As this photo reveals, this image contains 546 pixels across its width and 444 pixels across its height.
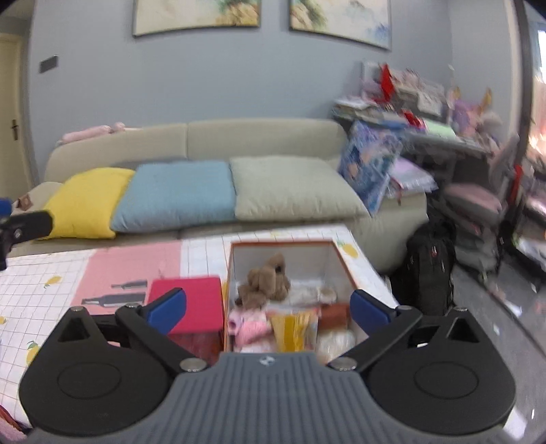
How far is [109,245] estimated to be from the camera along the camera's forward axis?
717 millimetres

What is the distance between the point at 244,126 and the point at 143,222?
0.900 meters

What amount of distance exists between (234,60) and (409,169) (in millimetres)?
1186

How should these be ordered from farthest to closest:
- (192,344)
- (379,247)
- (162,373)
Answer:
1. (379,247)
2. (192,344)
3. (162,373)

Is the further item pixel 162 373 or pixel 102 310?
pixel 102 310

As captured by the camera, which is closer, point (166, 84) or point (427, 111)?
point (166, 84)

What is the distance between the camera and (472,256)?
118.6 cm

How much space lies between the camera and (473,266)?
1.173m

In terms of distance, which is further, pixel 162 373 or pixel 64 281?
pixel 64 281

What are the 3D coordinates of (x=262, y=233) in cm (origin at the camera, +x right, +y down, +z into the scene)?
(-2.0, 1.1, 77.8)

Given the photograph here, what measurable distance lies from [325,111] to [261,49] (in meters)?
0.604

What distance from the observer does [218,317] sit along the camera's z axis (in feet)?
1.144

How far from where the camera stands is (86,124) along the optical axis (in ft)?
4.183

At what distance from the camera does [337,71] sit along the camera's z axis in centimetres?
146.9

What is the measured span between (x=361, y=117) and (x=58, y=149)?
1909 millimetres

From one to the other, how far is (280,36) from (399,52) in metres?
0.945

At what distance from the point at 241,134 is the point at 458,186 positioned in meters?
1.392

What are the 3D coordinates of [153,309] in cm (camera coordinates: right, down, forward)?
(-4.8, 3.3, 9.5)

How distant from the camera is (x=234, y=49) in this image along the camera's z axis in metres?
1.288

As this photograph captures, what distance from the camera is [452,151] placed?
4.004ft

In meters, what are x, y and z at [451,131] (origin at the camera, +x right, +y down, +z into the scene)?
(1.125, -0.608, 1.199)

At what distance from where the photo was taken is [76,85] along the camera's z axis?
1.124 m

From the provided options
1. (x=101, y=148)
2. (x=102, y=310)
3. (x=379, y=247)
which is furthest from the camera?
(x=101, y=148)
